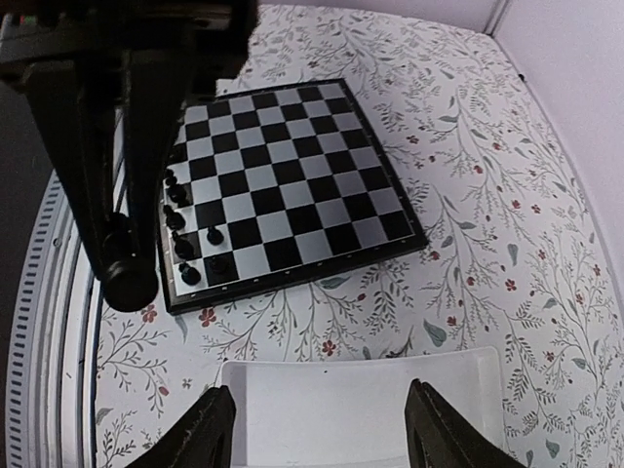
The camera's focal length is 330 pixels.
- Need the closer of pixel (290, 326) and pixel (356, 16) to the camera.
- The nearer one is pixel (290, 326).
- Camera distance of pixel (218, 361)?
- It's 29.2 cm away.
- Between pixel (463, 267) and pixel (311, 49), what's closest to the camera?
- That would be pixel (463, 267).
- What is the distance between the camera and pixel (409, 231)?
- It's 35.5 cm away.
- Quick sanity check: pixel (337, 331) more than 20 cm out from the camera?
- Yep.
